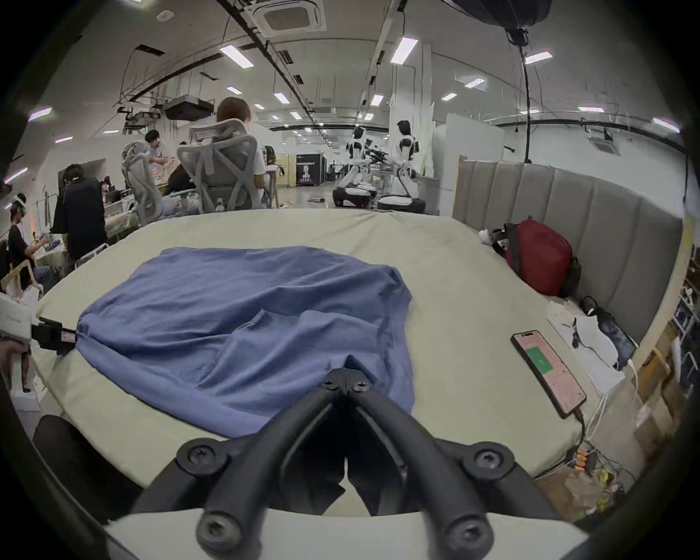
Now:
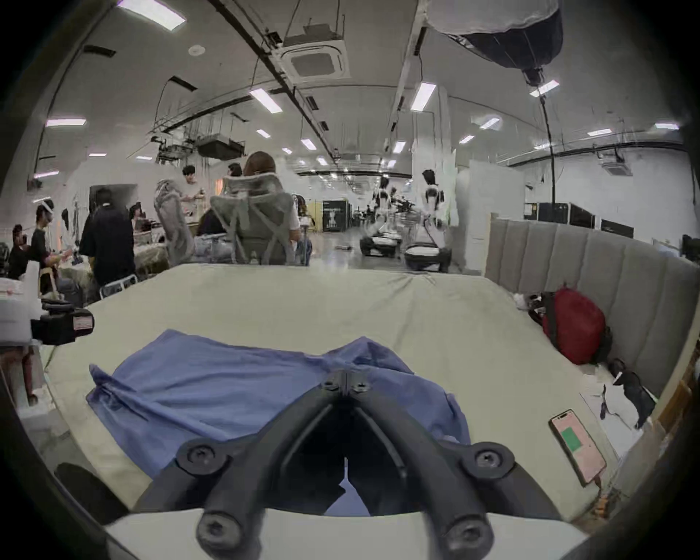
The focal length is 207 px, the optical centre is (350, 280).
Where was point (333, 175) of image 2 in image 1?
[307, 129]
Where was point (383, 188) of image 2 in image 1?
[357, 139]
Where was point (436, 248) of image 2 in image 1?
[410, 198]
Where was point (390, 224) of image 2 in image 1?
[364, 175]
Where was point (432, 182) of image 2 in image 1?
[407, 132]
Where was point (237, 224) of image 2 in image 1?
[202, 171]
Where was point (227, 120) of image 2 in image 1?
[196, 80]
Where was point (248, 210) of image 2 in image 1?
[212, 155]
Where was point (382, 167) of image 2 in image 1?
[359, 121]
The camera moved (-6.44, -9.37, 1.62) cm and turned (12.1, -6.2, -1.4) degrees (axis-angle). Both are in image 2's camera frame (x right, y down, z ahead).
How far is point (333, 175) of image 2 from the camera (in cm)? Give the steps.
Same point in image 1: (307, 129)
Lens distortion: too large to triangulate
Depth: about 686.6 cm
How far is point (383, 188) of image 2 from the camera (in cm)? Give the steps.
Same point in image 1: (357, 139)
Lens distortion: too large to triangulate
Depth: about 358.0 cm
